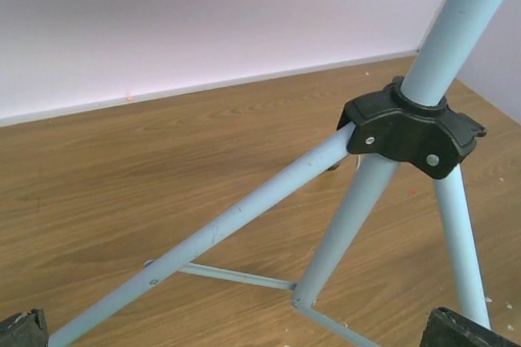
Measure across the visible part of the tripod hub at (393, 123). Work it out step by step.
True span ≈ 5.8 cm
Endpoints: (348, 101), (464, 158)
Span in pixels = √((464 - 348)² + (158 - 101)²) = 129 px
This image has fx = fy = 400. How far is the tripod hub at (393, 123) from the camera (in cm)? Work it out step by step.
Distance = focal length · true span / span in pixels = 400 · 5.8 / 129 = 18.0 cm
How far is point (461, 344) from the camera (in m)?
0.078
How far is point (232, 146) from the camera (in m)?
0.528
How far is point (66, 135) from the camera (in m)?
0.499
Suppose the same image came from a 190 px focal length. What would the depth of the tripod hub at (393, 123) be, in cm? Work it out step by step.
Distance = focal length · true span / span in pixels = 190 · 5.8 / 129 = 8.5 cm
